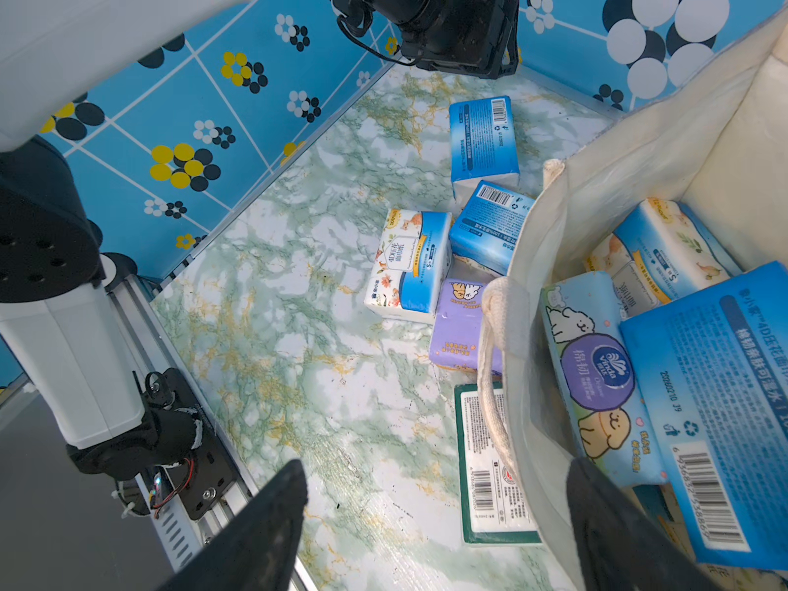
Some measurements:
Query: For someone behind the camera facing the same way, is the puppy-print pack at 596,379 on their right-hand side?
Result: yes
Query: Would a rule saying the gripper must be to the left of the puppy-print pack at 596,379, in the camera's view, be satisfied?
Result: yes
